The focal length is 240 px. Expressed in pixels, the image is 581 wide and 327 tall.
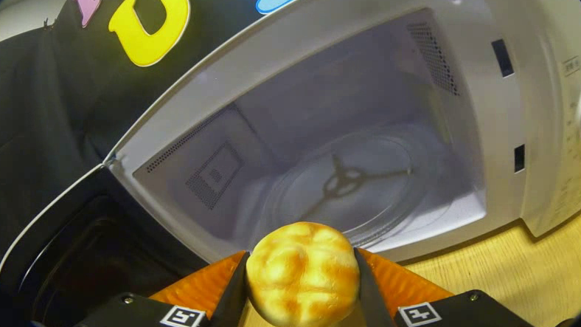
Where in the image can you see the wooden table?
(525, 281)

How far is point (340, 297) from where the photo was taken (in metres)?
0.098

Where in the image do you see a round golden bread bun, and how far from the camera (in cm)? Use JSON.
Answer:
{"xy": [304, 275], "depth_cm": 10.5}

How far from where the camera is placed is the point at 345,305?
3.81 inches

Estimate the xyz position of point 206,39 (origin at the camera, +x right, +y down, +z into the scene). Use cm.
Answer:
(-18.8, -30.7, 43.9)

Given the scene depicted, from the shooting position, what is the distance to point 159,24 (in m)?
0.433

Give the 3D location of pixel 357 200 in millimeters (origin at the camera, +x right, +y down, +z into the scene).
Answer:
(71, 45, 248)

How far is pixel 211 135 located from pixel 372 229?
25.1 cm

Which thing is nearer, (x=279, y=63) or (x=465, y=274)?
(x=279, y=63)

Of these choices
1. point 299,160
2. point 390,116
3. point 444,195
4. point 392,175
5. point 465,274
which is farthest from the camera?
point 299,160

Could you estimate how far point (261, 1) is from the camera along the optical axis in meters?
0.372

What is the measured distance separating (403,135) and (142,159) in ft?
0.964

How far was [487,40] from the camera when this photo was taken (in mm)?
70

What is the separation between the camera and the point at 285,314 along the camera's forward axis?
9.4 cm

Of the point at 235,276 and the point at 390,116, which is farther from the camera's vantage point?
the point at 390,116

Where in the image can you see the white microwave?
(546, 105)

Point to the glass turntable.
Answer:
(339,182)

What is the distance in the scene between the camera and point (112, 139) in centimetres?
65.1

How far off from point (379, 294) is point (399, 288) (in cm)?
1.1

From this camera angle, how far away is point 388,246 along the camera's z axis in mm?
180

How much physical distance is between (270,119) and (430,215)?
0.960ft
